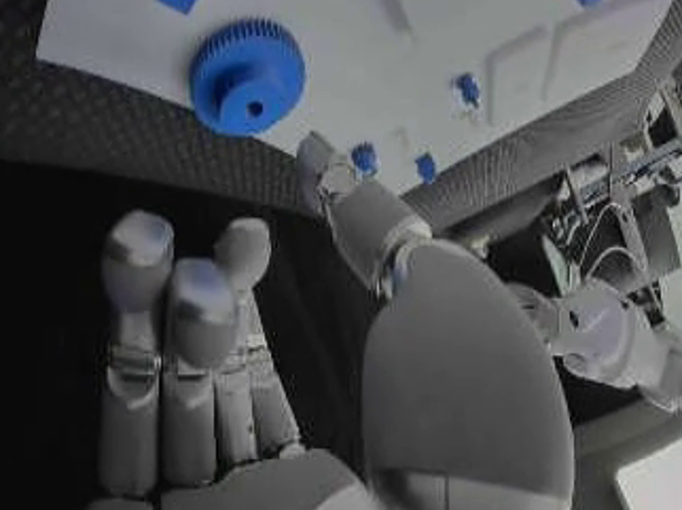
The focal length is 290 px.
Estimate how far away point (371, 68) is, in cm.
15.6
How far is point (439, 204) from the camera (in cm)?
49.8
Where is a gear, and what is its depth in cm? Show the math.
Location: (248, 75)
Opposite edges: (246, 22), (246, 136)
Size in the image = 136 - 22 = 114 px
Physical size ≈ 4.9 cm
Distance from the camera = focal length * physical size / size in the image = 290 * 4.9 / 114 = 12.5 cm
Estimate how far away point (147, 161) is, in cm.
16.9
